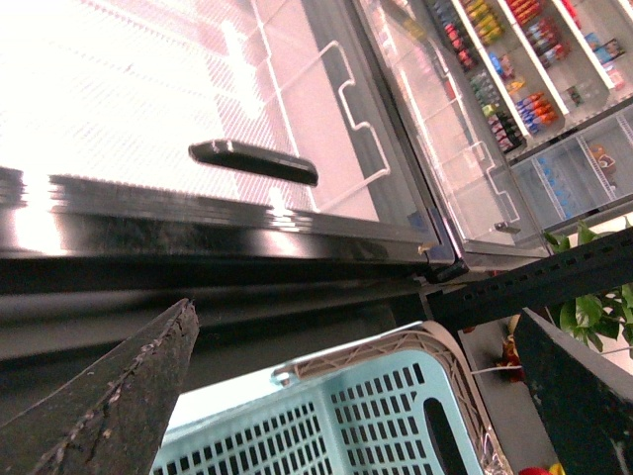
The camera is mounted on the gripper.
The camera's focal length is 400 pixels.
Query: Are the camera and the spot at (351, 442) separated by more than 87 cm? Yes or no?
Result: No.
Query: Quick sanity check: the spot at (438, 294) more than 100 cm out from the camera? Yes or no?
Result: No.
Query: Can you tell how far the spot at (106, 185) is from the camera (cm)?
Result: 29.8 cm.
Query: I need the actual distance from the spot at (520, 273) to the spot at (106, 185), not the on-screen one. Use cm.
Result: 63.0 cm.
